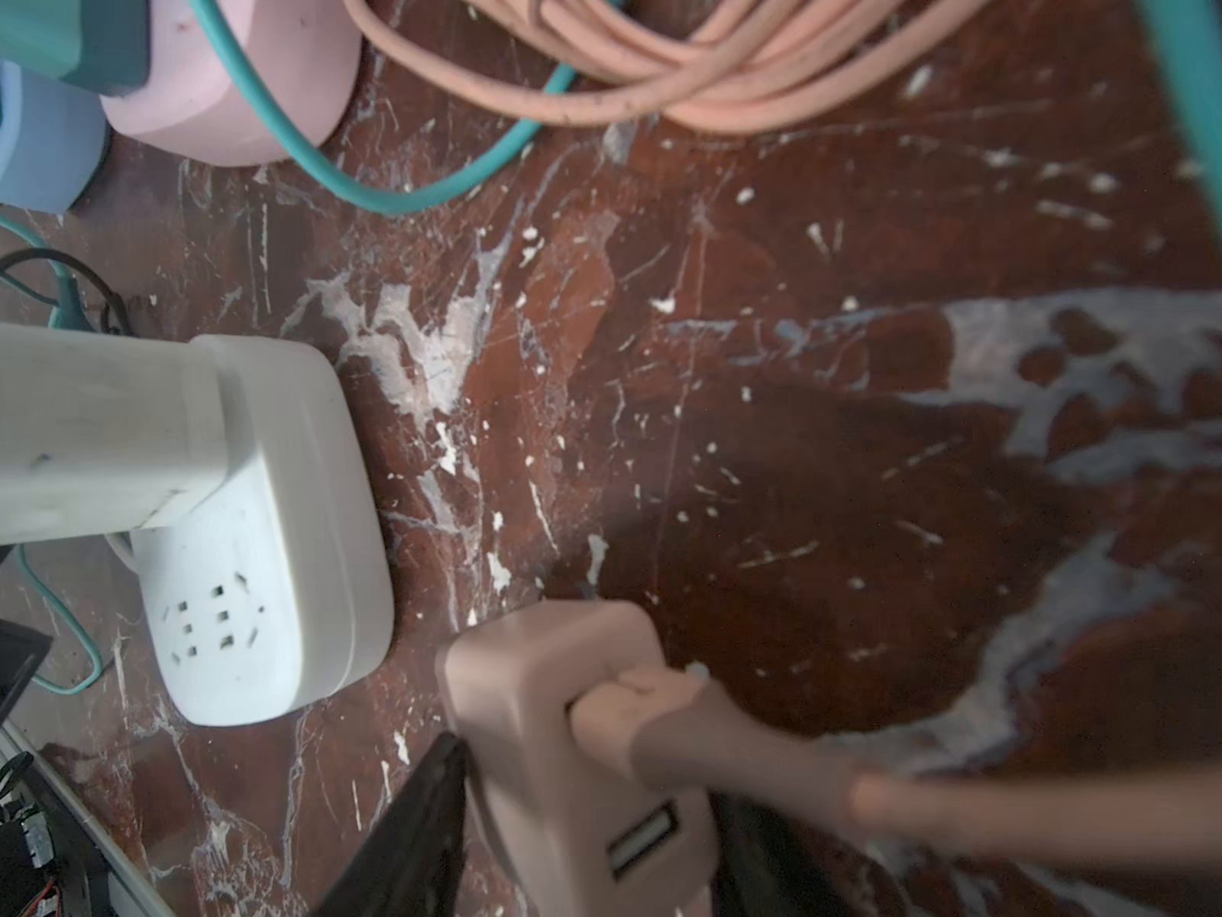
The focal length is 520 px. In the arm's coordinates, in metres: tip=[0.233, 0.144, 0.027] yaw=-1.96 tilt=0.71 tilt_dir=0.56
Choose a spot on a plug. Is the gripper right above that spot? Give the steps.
Plug: at (559, 755)
Where the gripper would land: (567, 757)
Error right in the picture ≈ 0.010 m
Error up in the picture ≈ 0.013 m
Picture right, in the arm's axes = (cos(yaw), sin(yaw)) = (cos(-1.96), sin(-1.96)) = (-0.379, -0.925)
Picture up, in the arm's axes = (-sin(yaw), cos(yaw)) = (0.925, -0.379)
Move = error right × picture right + error up × picture up = 0.010 × (-0.379, -0.925) + 0.013 × (0.925, -0.379) = (0.008, -0.014) m
New position = tip + move = (0.233, 0.144) + (0.008, -0.014) = (0.241, 0.130) m
Distance to move = √(0.008² + (-0.014)²) = 0.016 m
Lined up (within 0.02 m)? 0.016 < 0.02, so yes
